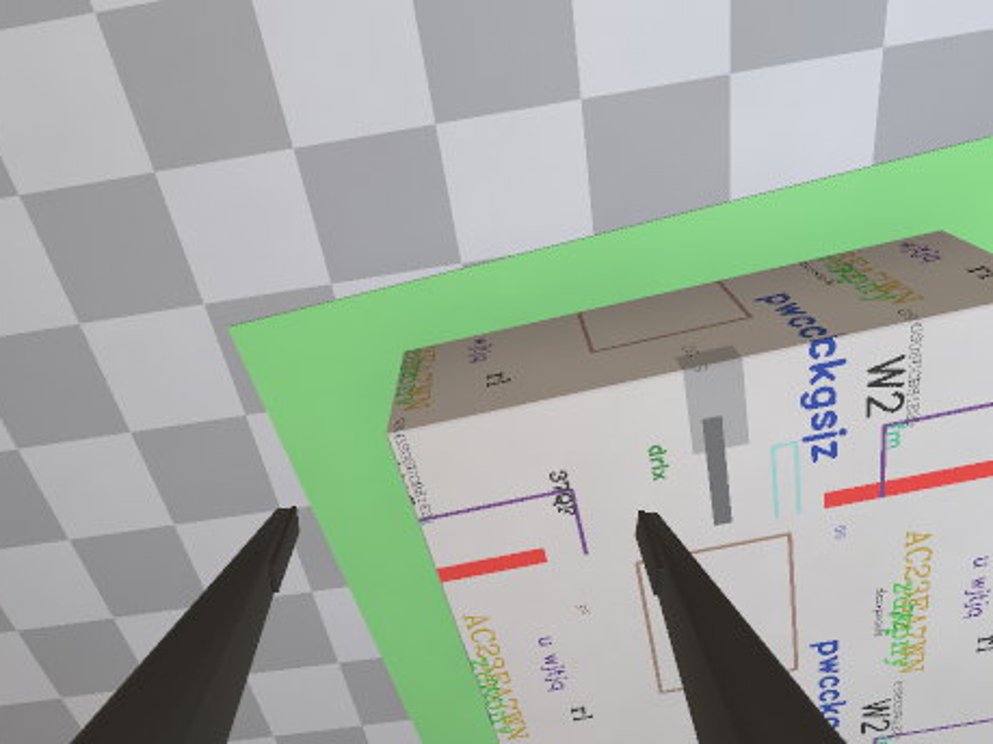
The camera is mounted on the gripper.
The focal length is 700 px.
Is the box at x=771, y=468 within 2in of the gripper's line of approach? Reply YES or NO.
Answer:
NO
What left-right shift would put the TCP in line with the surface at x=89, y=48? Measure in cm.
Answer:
12.5cm left
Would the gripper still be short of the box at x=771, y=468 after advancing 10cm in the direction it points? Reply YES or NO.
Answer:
NO
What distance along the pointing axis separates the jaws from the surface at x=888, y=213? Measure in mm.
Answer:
139mm
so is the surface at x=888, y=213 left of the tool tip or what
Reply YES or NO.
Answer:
NO
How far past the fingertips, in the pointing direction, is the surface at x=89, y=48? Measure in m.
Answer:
0.139m
